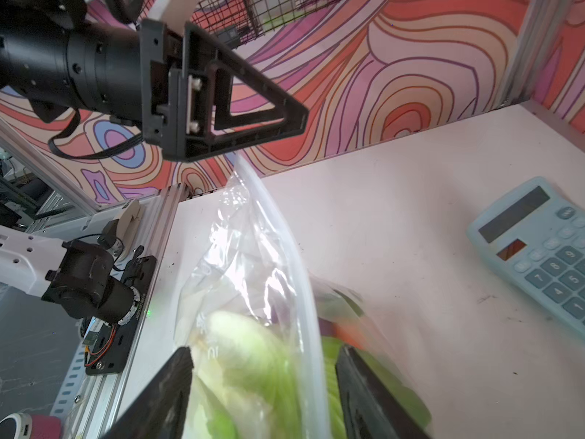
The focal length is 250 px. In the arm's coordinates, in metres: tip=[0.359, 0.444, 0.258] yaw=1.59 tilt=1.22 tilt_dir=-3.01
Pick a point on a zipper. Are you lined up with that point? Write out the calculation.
Zipper: pixel (301, 266)
Spot straight below the gripper: (326, 418)
Error right in the picture ≈ 0.020 m (measured parallel to the ground, though from here the point appears left of the landing spot)
Error up in the picture ≈ 0.031 m
Picture right, in the arm's axes = (cos(yaw), sin(yaw)) = (cos(1.59), sin(1.59)) = (-0.019, 1.000)
Picture up, in the arm's axes = (-sin(yaw), cos(yaw)) = (-1.000, -0.019)
Move = error right · picture right + error up · picture up = 0.020 · (-0.019, 1.000) + 0.031 · (-1.000, -0.019) = (-0.031, 0.019) m
New position = tip + move = (0.359, 0.444) + (-0.031, 0.019) = (0.328, 0.463) m
Distance to move = √((-0.031)² + 0.019²) = 0.036 m
Lined up (within 0.02 m)? 0.036 ≥ 0.02, so no
